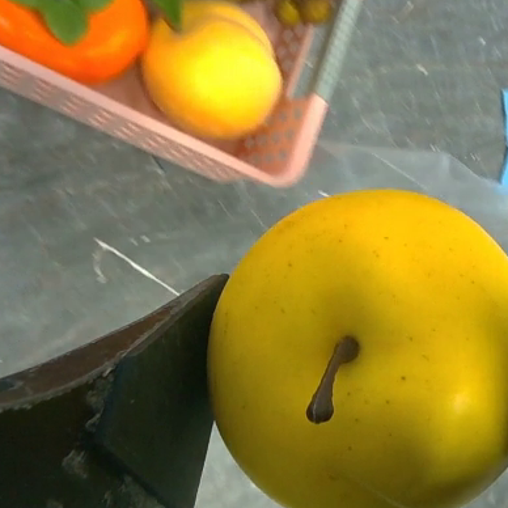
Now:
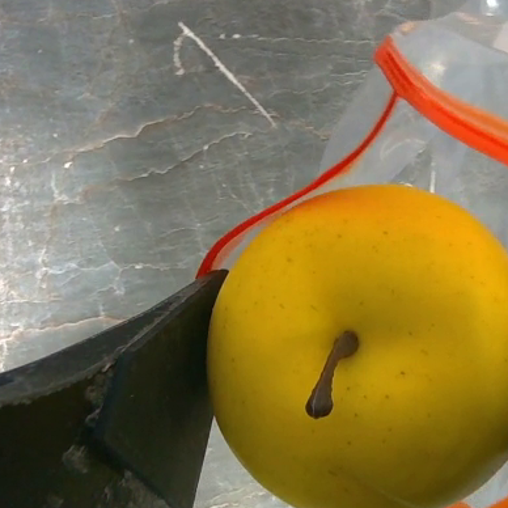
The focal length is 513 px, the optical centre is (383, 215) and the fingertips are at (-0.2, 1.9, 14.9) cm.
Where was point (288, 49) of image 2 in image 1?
[190, 238]
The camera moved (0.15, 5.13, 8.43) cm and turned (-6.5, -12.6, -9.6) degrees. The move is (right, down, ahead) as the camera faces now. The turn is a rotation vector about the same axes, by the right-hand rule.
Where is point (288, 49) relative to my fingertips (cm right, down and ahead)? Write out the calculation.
Match in image 1: (190, 238)
Lens distortion: small
With the camera's turn undone = (190, 238) rotated by (6.5, 12.6, 9.6) degrees = (314, 158)
Shift in y = 158 - 49 = 109 px
Pixels from centre = 158 - 215 = -57 px
Depth = (focal length · move down - pixels from centre · move ahead) / shift = (513 · 5.13 - (-57) · 8.43) / 109 = (2631.69 - (-480.51)) / 109 = 3112.2 / 109 = 28.6 cm
Right of the camera = (x - centre x) · depth / focal length = (288 - 383) · 28.6 / 513 = -5.3 cm
Down from the camera = (y - centre y) · depth / focal length = (49 - 215) · 28.6 / 513 = -9.3 cm
Offset = (right, down, depth) - fingertips = (-5.3, -9.3, 28.6) - (-0.2, 1.9, 14.9) = (-5.1, -11.2, 13.7) cm
Is that point where the fingertips would close? no
